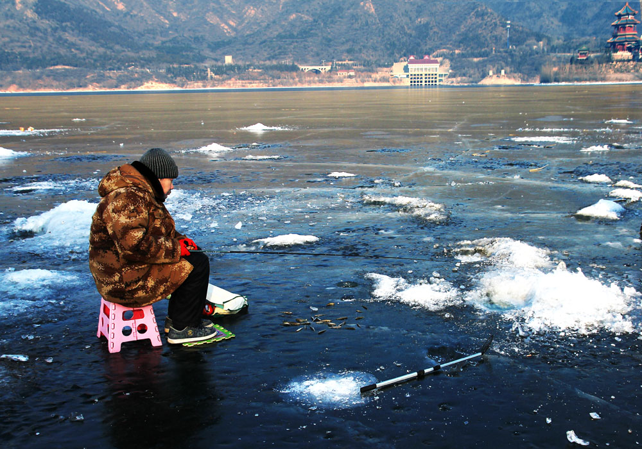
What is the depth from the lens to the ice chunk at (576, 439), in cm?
321.5
